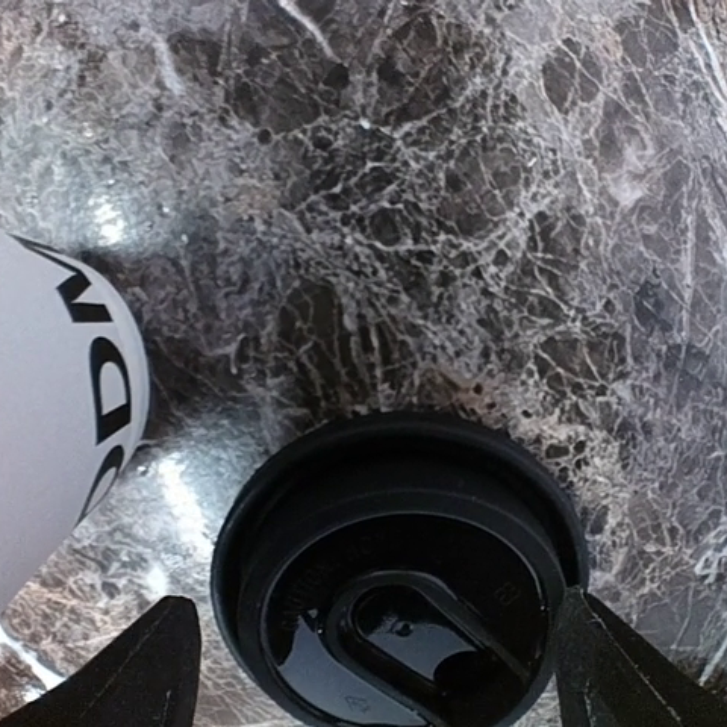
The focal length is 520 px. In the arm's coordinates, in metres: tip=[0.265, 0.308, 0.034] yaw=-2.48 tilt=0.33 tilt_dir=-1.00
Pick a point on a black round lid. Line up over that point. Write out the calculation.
Black round lid: pixel (400, 553)
Going straight down, the gripper lands at: (375, 607)
Gap right in the picture: about 0.005 m
Gap up in the picture: about 0.014 m
Picture right, in the arm's axes = (cos(yaw), sin(yaw)) = (cos(-2.48), sin(-2.48)) = (-0.789, -0.614)
Picture up, in the arm's axes = (-sin(yaw), cos(yaw)) = (0.614, -0.789)
Move = gap right * picture right + gap up * picture up = 0.005 * (-0.789, -0.614) + 0.014 * (0.614, -0.789) = (0.005, -0.014) m
New position = tip + move = (0.265, 0.308) + (0.005, -0.014) = (0.270, 0.294) m
Length of the move = sqrt(0.005^2 + (-0.014)^2) = 0.015 m
Already lined up (within 0.02 m)? 0.015 < 0.02, so yes
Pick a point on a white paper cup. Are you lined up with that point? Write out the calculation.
White paper cup: pixel (28, 379)
Going straight down, the gripper lands at: (375, 607)
Gap right in the picture: about -0.049 m
Gap up in the picture: about 0.054 m
Picture right, in the arm's axes = (cos(yaw), sin(yaw)) = (cos(-2.48), sin(-2.48)) = (-0.789, -0.614)
Picture up, in the arm's axes = (-sin(yaw), cos(yaw)) = (0.614, -0.789)
Move = gap right * picture right + gap up * picture up = -0.049 * (-0.789, -0.614) + 0.054 * (0.614, -0.789) = (0.072, -0.013) m
New position = tip + move = (0.265, 0.308) + (0.072, -0.013) = (0.337, 0.295) m
Length of the move = sqrt(0.072^2 + (-0.013)^2) = 0.073 m
Lined up (within 0.02 m)? 0.073 >= 0.02, so no
